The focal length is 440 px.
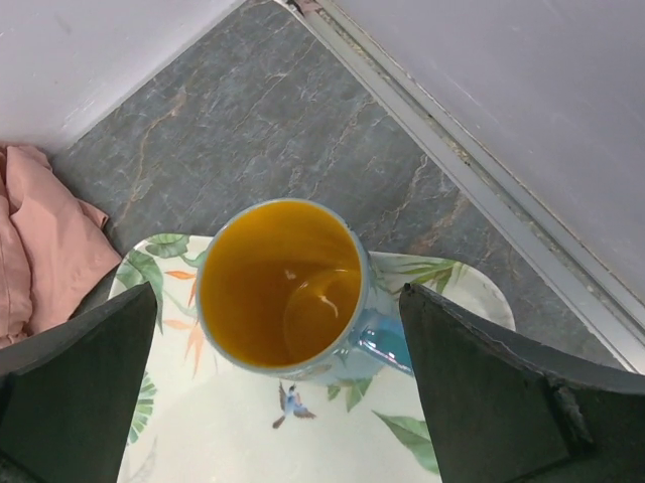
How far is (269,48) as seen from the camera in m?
0.409

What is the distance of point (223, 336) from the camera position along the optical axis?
0.207 meters

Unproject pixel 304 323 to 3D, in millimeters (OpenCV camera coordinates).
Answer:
(-13, 57, 305)

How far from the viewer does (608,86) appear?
197 mm

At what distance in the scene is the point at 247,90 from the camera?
40.2 cm

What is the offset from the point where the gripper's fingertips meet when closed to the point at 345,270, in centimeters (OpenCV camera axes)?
(3.1, 0.2, 15.3)

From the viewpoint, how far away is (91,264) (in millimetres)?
371

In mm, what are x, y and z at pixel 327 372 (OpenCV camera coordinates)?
(2, 65, 215)

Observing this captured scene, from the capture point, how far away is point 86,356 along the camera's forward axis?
0.092 meters

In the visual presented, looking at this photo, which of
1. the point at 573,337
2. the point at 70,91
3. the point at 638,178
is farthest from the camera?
the point at 70,91

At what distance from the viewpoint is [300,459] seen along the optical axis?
27.9 centimetres

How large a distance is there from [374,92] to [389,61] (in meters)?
0.031

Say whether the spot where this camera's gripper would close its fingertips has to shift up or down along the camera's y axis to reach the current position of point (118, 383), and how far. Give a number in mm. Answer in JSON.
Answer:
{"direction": "down", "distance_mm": 21}

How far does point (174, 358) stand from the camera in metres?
0.330

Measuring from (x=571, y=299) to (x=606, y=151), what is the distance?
9.1 centimetres

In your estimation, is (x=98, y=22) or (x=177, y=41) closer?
(x=98, y=22)

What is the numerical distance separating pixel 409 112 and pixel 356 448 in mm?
249

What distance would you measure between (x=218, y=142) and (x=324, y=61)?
11.8 cm

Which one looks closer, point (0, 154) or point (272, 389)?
point (272, 389)

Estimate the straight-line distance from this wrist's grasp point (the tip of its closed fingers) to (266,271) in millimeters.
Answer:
113

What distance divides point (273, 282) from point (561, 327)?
0.173 m

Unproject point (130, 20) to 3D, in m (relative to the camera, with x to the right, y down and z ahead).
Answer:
(-0.194, -0.224, 0.422)

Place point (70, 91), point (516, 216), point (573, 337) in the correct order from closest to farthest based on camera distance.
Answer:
point (573, 337)
point (516, 216)
point (70, 91)

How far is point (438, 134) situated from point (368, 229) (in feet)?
0.301

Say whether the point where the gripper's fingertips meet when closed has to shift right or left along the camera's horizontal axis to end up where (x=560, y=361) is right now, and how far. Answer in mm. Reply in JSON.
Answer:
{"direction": "right", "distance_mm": 60}

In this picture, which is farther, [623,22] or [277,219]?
[277,219]

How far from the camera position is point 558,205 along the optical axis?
28.9cm
